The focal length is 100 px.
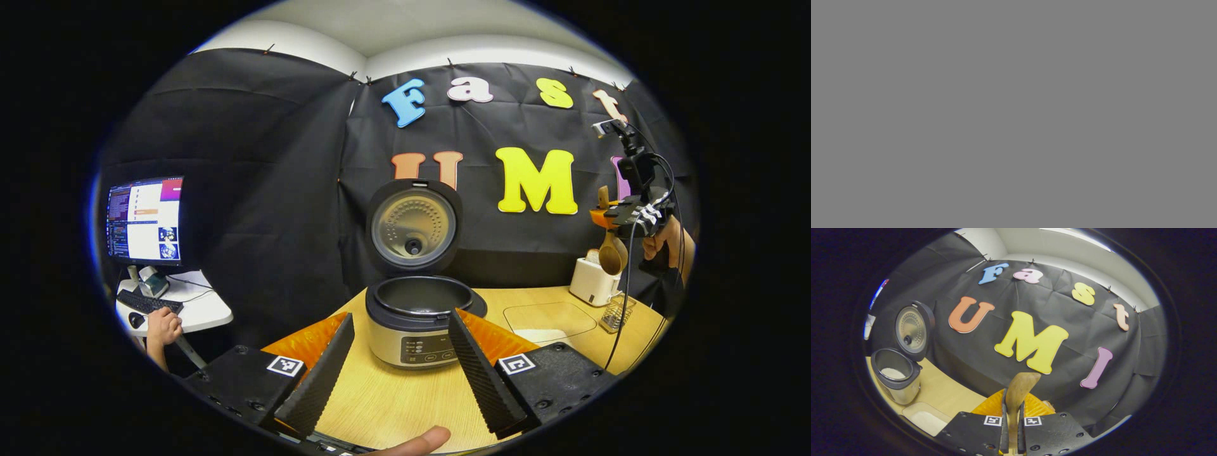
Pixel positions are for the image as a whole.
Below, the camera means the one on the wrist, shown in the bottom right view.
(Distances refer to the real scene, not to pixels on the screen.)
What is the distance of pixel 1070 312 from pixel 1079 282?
0.424 metres

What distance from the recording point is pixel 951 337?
0.664 meters

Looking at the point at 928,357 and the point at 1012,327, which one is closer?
the point at 1012,327

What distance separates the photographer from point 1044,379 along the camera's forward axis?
0.529 m

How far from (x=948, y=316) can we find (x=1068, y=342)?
887 mm

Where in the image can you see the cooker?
(895,377)

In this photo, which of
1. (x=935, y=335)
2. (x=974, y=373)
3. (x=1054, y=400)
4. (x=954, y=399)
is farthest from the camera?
(x=935, y=335)

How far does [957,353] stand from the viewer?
64.0 cm

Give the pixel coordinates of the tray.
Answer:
(927, 417)

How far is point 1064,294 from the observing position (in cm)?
57.9

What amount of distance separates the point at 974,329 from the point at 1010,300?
0.333 metres

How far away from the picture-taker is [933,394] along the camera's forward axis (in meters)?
0.377

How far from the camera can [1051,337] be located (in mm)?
548

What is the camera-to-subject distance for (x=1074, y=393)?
1.595ft

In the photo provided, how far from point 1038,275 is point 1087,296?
445mm

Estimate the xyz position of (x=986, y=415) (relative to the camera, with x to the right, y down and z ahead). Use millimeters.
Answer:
(-20, 58, 66)

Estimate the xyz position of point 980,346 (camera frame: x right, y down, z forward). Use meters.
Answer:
(-0.190, -0.034, 0.623)

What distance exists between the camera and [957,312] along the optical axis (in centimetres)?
69.3

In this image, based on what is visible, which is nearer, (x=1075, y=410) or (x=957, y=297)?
(x=1075, y=410)
